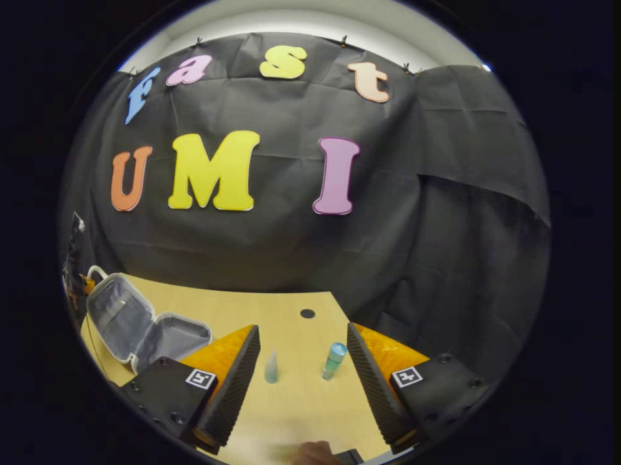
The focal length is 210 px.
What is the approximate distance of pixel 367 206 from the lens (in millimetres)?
817

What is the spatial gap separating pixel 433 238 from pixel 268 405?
3.053ft

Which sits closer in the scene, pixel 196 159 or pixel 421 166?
pixel 196 159

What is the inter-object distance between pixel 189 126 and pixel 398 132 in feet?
2.758

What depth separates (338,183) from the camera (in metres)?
0.753

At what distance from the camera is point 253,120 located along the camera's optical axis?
2.113 feet

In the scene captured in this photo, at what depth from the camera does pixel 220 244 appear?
726 millimetres

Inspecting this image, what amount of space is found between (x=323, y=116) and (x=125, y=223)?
916 mm

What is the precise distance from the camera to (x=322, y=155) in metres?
0.718

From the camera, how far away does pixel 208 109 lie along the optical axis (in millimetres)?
599

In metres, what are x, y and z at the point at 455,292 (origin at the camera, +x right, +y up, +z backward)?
(0.623, -0.269, -0.721)

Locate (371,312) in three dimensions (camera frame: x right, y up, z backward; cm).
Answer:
(31.0, -44.1, -95.7)

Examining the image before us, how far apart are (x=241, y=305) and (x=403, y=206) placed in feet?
2.636

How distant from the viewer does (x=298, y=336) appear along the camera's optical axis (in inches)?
23.48

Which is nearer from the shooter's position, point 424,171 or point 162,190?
point 162,190

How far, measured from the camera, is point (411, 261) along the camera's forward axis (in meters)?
0.924

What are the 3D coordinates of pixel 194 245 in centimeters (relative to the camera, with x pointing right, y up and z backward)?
(-43.1, -4.4, -70.7)

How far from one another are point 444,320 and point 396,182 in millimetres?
720

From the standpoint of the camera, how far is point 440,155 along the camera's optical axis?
76.3 centimetres

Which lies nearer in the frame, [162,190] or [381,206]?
[162,190]

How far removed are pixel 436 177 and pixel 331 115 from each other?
1.810 ft
